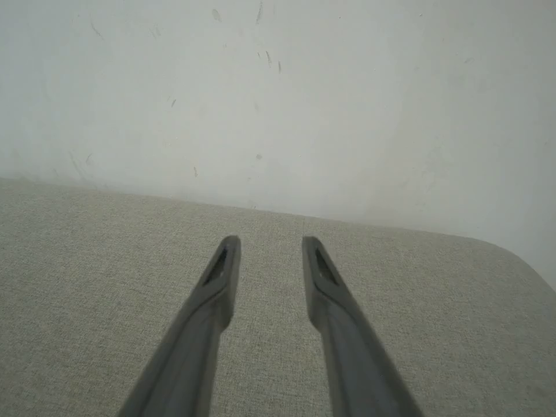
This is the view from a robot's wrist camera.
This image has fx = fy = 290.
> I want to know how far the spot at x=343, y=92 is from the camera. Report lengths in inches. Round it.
18 in
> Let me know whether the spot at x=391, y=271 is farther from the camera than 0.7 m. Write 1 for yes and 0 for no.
0
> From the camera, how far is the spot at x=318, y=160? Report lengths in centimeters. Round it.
52 cm
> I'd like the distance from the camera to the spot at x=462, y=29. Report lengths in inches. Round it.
15 in
